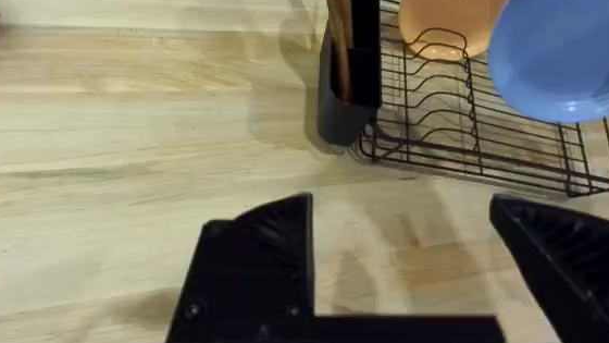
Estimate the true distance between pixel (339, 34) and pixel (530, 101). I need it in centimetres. Looks like 19.9 cm.
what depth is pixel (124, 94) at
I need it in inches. Around 18.5 in.
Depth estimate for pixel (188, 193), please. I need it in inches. I'd say 17.5 in.
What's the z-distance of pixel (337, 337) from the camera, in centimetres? Roughly 10.9 cm from the viewpoint.
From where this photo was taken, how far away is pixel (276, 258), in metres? It's roughly 0.146 m from the lens.
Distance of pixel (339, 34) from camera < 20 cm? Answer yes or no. no
